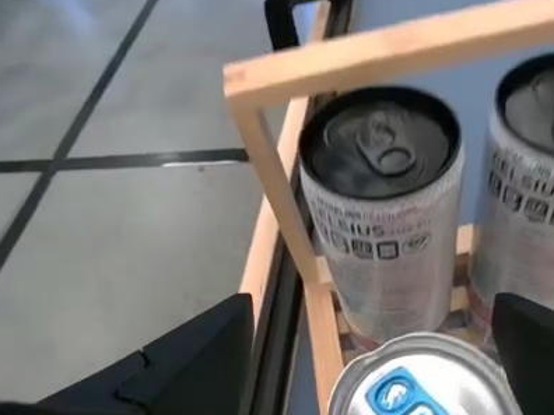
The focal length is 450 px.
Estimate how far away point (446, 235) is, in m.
0.17
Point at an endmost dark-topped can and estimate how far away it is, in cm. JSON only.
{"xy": [378, 201], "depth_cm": 14.2}
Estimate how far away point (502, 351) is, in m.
0.10
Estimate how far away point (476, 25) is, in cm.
16.2
